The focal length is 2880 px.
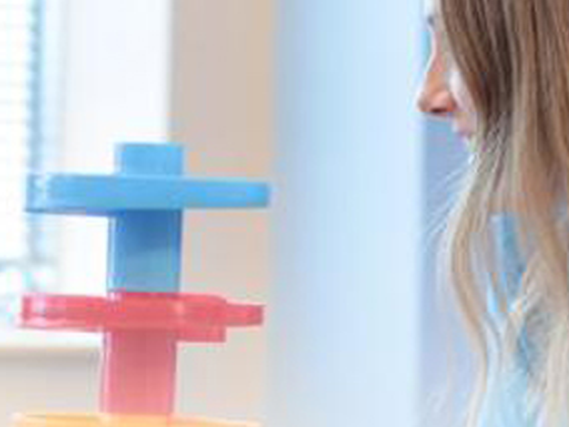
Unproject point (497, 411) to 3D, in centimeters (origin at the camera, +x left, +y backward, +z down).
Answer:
(-12, -158, 11)

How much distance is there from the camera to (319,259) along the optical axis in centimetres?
296

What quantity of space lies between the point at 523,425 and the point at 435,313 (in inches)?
48.0

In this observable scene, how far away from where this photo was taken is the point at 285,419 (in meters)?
3.02

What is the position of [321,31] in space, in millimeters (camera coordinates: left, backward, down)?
(-37, -2936, -185)

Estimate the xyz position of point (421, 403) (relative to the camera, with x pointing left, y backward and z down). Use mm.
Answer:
(-132, -2774, 183)

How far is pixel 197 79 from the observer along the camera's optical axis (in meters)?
2.97

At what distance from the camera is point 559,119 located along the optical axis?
1.35 m

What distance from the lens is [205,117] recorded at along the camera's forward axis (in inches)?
117

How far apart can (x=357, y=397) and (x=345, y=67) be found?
332 millimetres

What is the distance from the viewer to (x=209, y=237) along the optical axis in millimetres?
2964

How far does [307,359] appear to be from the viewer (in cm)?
299

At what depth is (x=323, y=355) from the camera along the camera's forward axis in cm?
295

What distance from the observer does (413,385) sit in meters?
2.78
